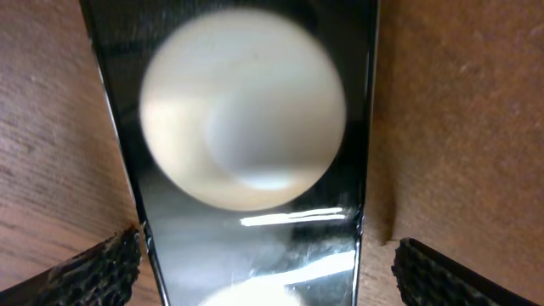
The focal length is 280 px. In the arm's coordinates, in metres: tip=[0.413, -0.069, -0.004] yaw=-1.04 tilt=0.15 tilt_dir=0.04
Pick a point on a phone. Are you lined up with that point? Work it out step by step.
Phone: at (270, 254)
Spot straight below the gripper: (269, 251)
Gap right in the picture ≈ 0.000 m
Gap up in the picture ≈ -0.001 m
Picture right, in the arm's axes = (cos(yaw), sin(yaw)) = (cos(-1.04), sin(-1.04)) = (0.506, -0.862)
Picture up, in the arm's axes = (-sin(yaw), cos(yaw)) = (0.862, 0.506)
Move = gap right · picture right + gap up · picture up = 0.000 · (0.506, -0.862) + (-0.001) · (0.862, 0.506) = (-0.001, -0.001) m
New position = tip + move = (0.413, -0.069) + (-0.001, -0.001) = (0.412, -0.070) m
Distance to move = √((-0.001)² + (-0.001)²) = 0.001 m
Lined up (within 0.02 m)? 0.001 < 0.02, so yes
